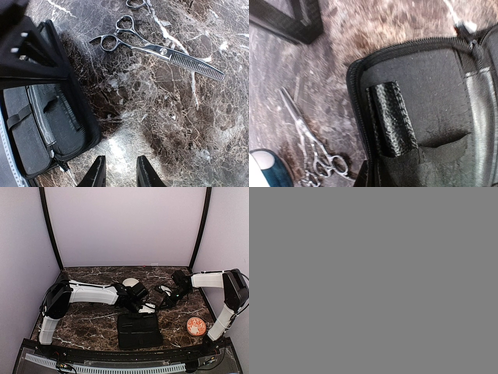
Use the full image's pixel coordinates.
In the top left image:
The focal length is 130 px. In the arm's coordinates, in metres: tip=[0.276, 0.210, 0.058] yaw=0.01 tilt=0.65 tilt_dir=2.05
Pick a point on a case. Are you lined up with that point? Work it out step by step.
Case: at (43, 117)
Where the gripper would land if lowered vertically: (135, 146)
Gap right in the image ≈ -0.142 m
Gap up in the image ≈ 0.026 m
Image right, in the arm's axes = (cos(yaw), sin(yaw)) = (cos(0.01), sin(0.01)) = (1.000, 0.010)
Image up, in the arm's axes = (-sin(yaw), cos(yaw)) = (-0.010, 1.000)
Move = gap right × image right + gap up × image up = -0.142 × (1.000, 0.010) + 0.026 × (-0.010, 1.000) = (-0.142, 0.025) m
New position = tip + move = (0.276, 0.210) + (-0.142, 0.025) = (0.134, 0.235) m
Distance to move = √((-0.142)² + 0.025²) = 0.144 m
Lined up (within 0.02 m)? 0.144 ≥ 0.02, so no
